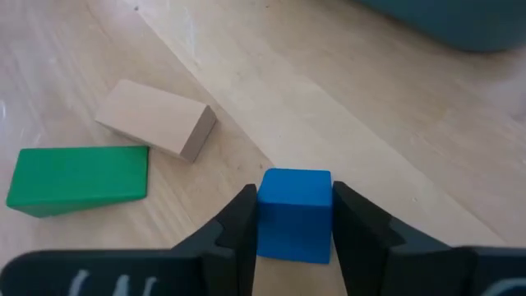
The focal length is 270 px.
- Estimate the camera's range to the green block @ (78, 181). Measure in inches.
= 5.1
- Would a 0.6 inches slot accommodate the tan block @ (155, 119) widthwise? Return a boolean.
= False
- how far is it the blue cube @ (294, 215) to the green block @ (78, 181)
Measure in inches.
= 4.2
